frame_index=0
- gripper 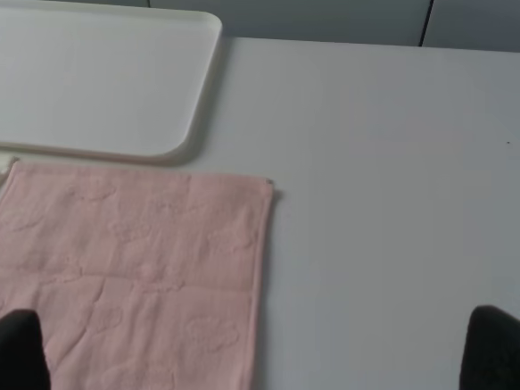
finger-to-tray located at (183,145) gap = 15.6 inches
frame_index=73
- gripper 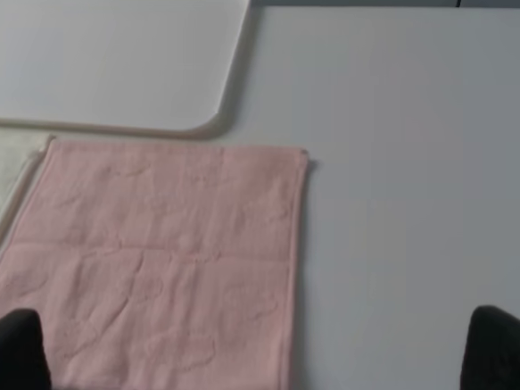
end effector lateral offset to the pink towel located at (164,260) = 2.0 inches left
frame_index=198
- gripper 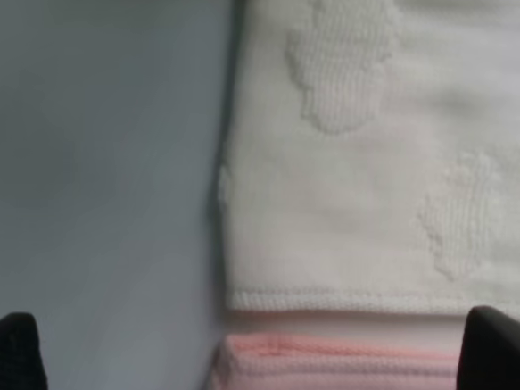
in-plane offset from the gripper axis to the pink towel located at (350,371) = 1.3 inches right, then 1.6 inches down
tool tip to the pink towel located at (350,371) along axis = 1.2 inches
